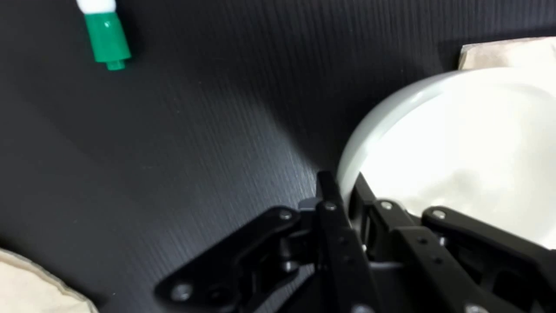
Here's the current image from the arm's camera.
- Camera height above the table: 18.9 cm.
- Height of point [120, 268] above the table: 0.0 cm.
